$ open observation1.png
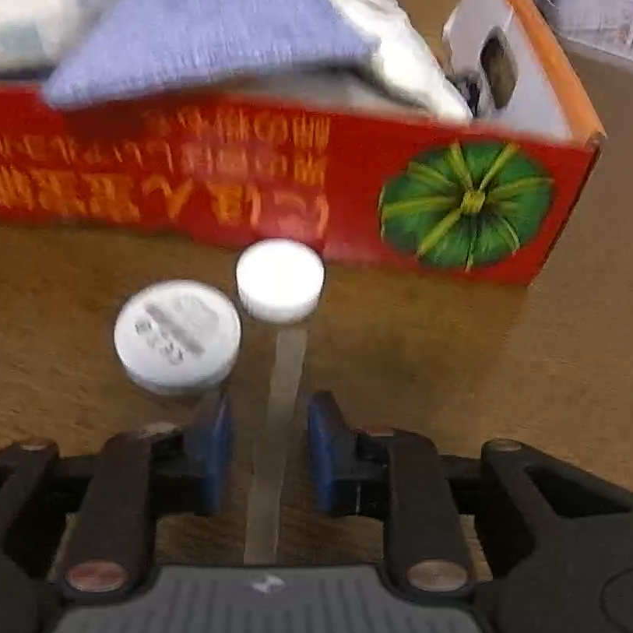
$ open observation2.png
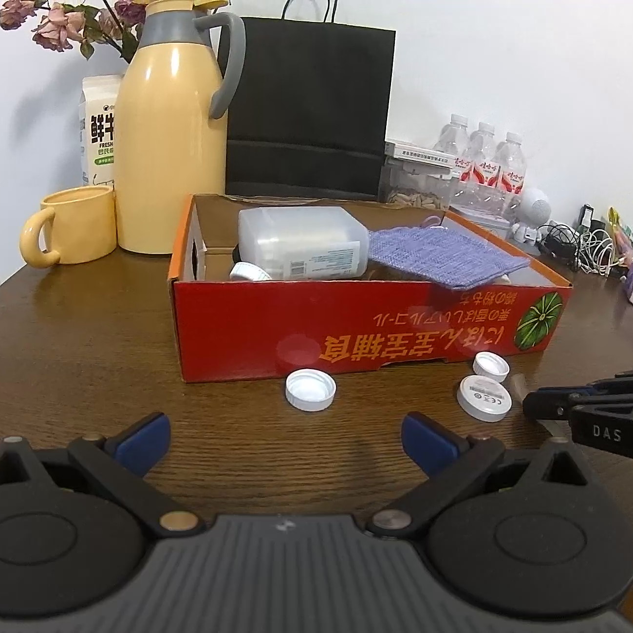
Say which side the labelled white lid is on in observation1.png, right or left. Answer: left
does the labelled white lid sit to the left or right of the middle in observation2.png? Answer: right
